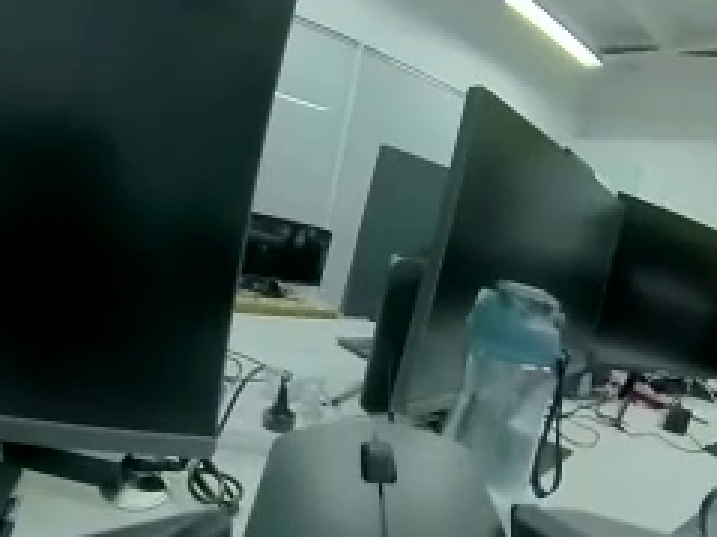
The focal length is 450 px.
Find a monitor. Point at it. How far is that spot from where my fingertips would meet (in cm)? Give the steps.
Where the fingertips would meet: pixel (395, 504), depth: about 11.0 cm
Monitor: pixel (404, 186), depth: about 80.5 cm
Ahead = object depth - fingertip depth = 80.5 - 11.0 = 69.5 cm
Right of the fingertips: about 6.6 cm
Down from the fingertips: about -25.5 cm
Distance = sqrt(ahead^2 + right^2 + down^2) = sqrt(69.5^2 + 6.6^2 + (-25.5)^2) = 74.3 cm
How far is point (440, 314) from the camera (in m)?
0.420
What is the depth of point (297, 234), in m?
2.707
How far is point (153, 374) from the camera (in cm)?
25.6
